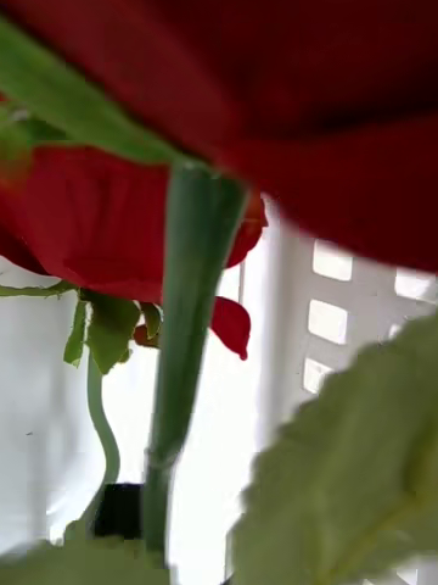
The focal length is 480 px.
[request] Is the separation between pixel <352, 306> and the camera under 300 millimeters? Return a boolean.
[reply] True
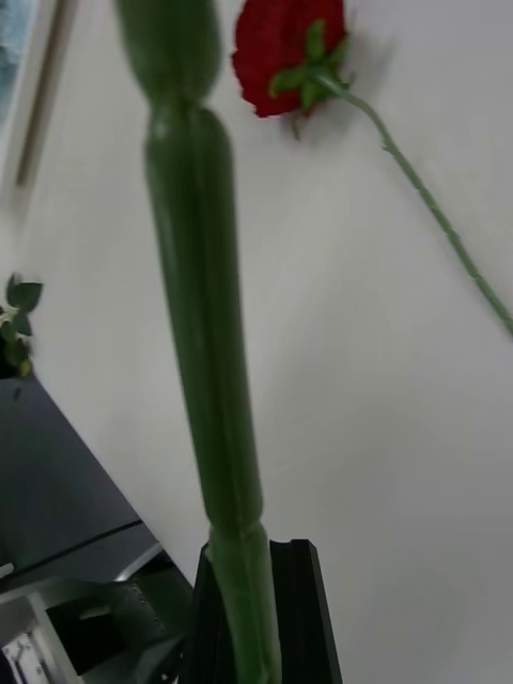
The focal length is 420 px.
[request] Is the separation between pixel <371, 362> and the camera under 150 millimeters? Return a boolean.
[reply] False
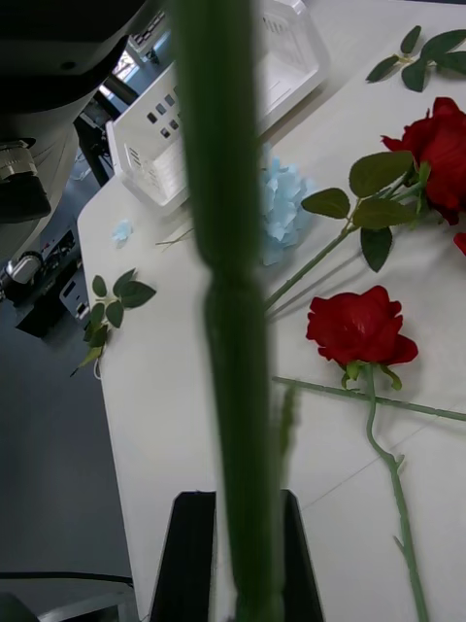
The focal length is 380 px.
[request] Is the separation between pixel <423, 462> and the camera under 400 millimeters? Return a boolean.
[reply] True
